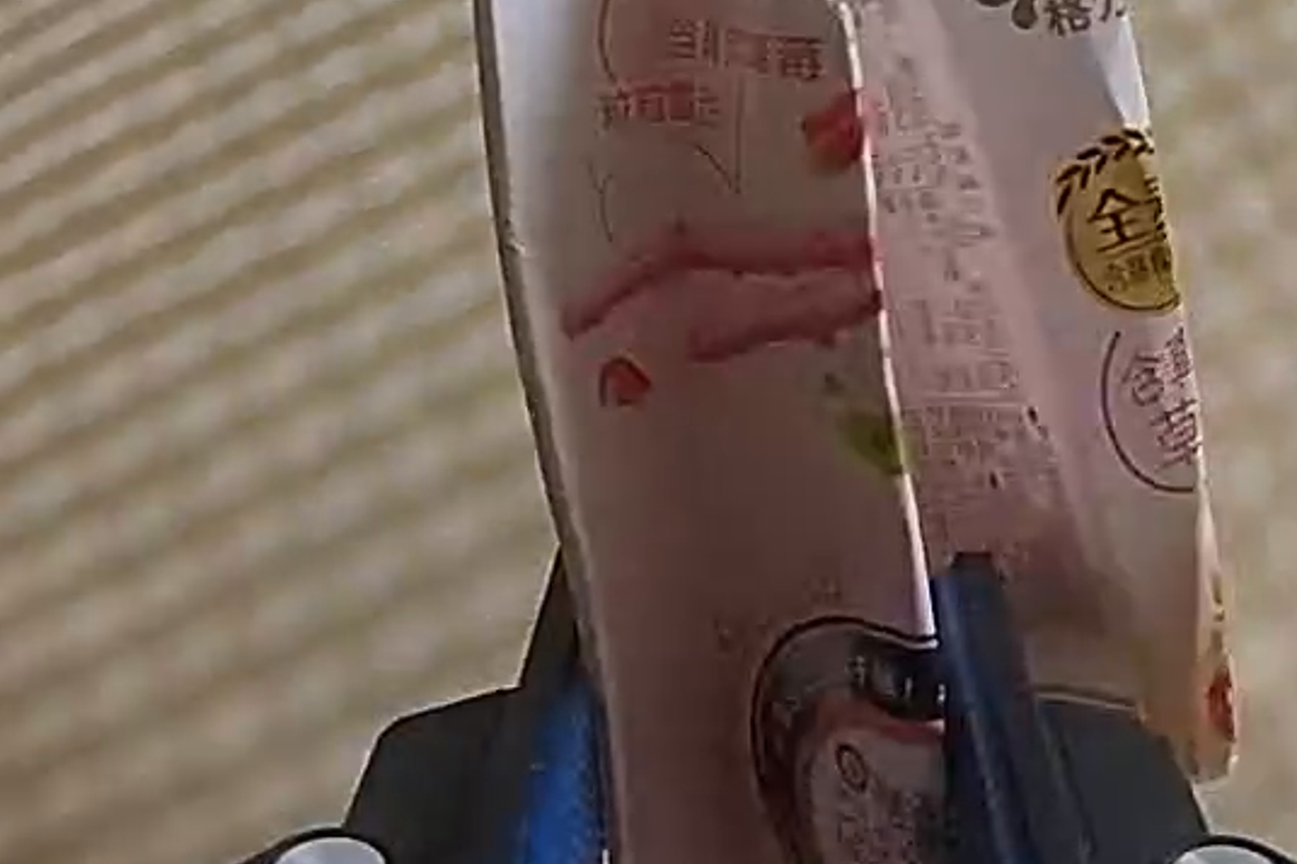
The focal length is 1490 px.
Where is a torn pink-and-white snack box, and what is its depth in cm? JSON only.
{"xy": [666, 76], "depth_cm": 9.5}
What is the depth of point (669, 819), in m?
0.099
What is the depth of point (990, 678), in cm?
9.2
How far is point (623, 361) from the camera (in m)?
0.096
